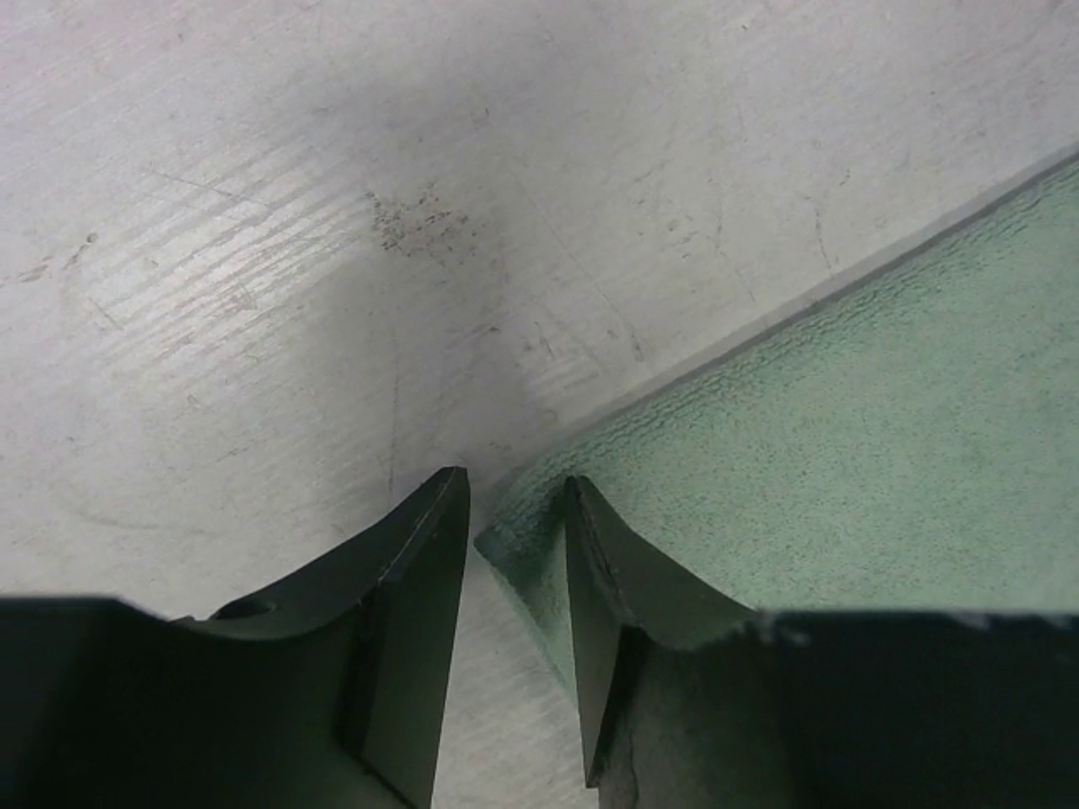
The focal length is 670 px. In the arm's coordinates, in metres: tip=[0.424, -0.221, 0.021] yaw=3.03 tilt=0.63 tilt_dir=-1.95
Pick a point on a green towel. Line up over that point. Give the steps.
Green towel: pixel (879, 455)
Spot straight below the gripper: (510, 479)
Gap right in the image ≈ 0.098 m
Gap up in the image ≈ 0.000 m
Image right, in the arm's axes = (cos(yaw), sin(yaw)) = (cos(3.03), sin(3.03)) = (-0.994, 0.111)
Image up, in the arm's axes = (-sin(yaw), cos(yaw)) = (-0.111, -0.994)
Move = gap right × image right + gap up × image up = 0.098 × (-0.994, 0.111) + 0.000 × (-0.111, -0.994) = (-0.097, 0.011) m
Goal = tip + move = (0.424, -0.221) + (-0.097, 0.011) = (0.327, -0.210) m
Length of the move = √((-0.097)² + 0.011²) = 0.098 m
Already lined up (within 0.02 m)? 0.098 ≥ 0.02, so no
